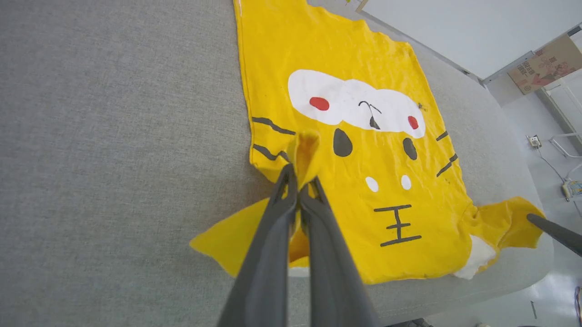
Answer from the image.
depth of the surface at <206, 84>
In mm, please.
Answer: It's 208 millimetres away.
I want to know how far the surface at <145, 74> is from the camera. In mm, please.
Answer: Roughly 188 millimetres.
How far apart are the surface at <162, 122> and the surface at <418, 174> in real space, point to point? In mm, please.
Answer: Roughly 298 millimetres in a straight line.
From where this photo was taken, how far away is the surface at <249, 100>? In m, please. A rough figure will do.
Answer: About 0.22 metres from the camera.
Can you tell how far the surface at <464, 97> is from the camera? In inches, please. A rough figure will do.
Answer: 18 inches.
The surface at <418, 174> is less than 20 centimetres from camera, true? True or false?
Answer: False
